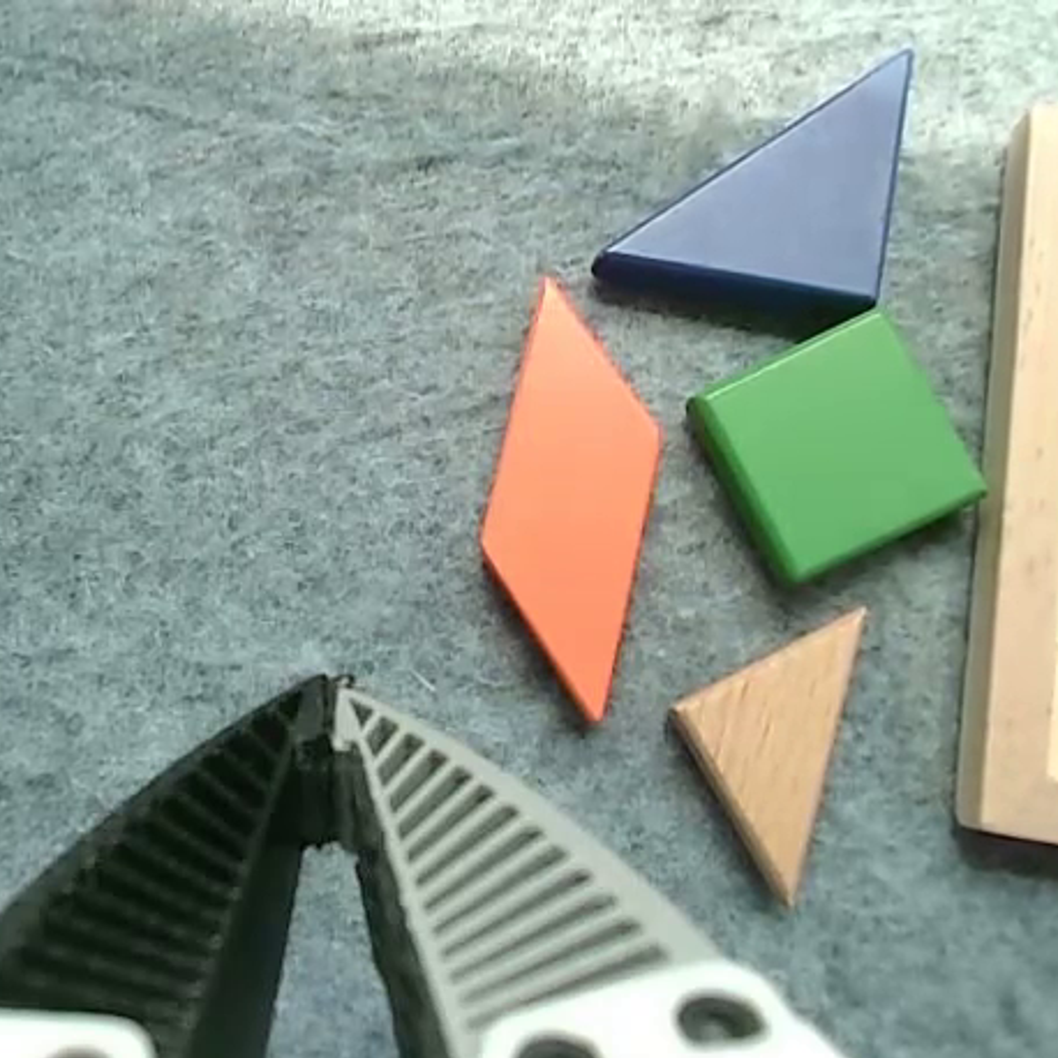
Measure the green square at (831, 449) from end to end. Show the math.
True size: about 3.6 cm
Edge pixels: (732, 497), (936, 399)
Apparent size = sqrt((936 - 732)^2 + (497 - 399)^2) = 226 px
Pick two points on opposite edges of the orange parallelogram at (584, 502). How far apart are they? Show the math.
True size: about 2.5 cm
Edge pixels: (492, 483), (645, 516)
Apparent size = sqrt((645 - 492)^2 + (516 - 483)^2) = 157 px
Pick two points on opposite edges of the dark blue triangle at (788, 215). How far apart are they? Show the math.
True size: about 3.2 cm
Edge pixels: (748, 155), (852, 313)
Apparent size = sqrt((852 - 748)^2 + (313 - 155)^2) = 189 px
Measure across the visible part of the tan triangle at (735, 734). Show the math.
True size: about 2.4 cm
Edge pixels: (675, 720), (828, 757)
Apparent size = sqrt((828 - 675)^2 + (757 - 720)^2) = 157 px
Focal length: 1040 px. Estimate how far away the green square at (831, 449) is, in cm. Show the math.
Depth = focal length * true size / apparent size = 1040 * 3.6 / 226 = 16.6 cm
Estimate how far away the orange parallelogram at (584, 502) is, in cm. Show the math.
Depth = focal length * true size / apparent size = 1040 * 2.5 / 157 = 16.6 cm
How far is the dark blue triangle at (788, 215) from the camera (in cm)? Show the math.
Depth = focal length * true size / apparent size = 1040 * 3.2 / 189 = 17.6 cm
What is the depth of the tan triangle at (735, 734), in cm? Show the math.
Depth = focal length * true size / apparent size = 1040 * 2.4 / 157 = 15.9 cm
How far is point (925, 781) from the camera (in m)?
0.17
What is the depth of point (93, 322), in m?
0.19
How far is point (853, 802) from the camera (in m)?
0.17
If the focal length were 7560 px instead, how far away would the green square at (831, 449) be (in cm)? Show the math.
Depth = focal length * true size / apparent size = 7560 * 3.6 / 226 = 120.4 cm
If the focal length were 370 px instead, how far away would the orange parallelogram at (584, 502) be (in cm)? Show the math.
Depth = focal length * true size / apparent size = 370 * 2.5 / 157 = 5.9 cm
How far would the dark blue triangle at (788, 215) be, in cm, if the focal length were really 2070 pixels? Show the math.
Depth = focal length * true size / apparent size = 2070 * 3.2 / 189 = 35.0 cm
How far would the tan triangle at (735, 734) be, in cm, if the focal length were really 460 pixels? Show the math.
Depth = focal length * true size / apparent size = 460 * 2.4 / 157 = 7.0 cm
